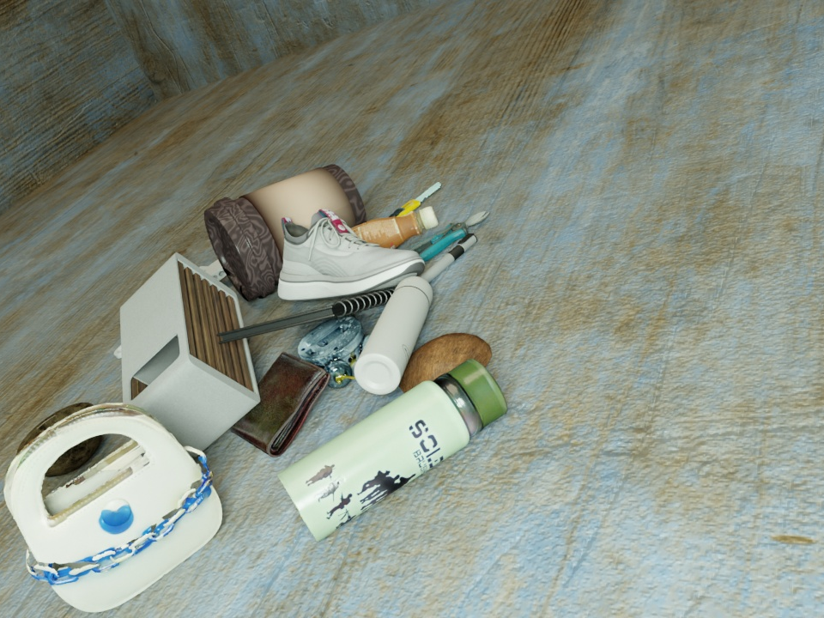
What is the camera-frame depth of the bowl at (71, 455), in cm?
109.1
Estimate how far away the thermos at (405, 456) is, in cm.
77.7
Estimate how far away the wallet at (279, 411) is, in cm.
94.9
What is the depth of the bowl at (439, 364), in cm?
90.8
